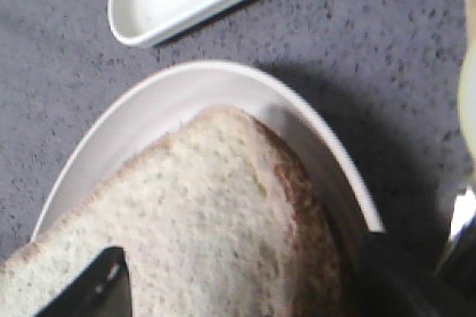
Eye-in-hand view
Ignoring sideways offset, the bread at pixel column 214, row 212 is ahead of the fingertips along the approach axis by 0.04 meters.
